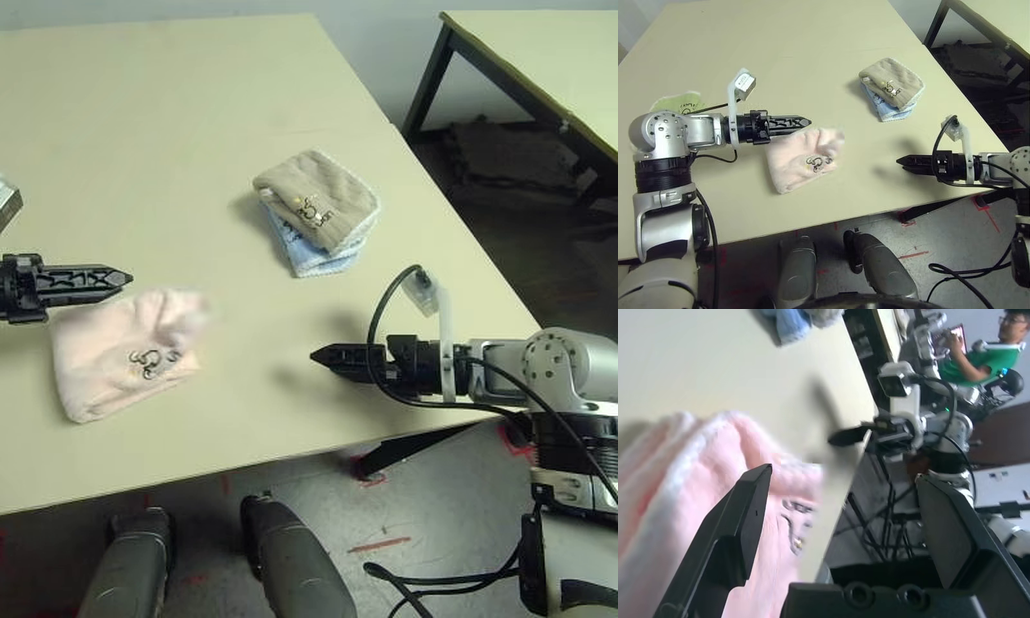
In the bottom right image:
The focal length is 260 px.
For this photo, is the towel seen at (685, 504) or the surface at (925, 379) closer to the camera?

Going with the towel seen at (685, 504).

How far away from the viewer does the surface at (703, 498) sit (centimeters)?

The depth is 16.6cm.

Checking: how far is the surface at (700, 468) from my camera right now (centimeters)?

Depth: 16.8cm.

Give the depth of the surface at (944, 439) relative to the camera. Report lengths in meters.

The surface at (944, 439) sits about 0.457m away.

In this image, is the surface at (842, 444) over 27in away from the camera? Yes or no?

no

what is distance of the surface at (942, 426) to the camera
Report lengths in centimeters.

Estimated at 45.0cm.

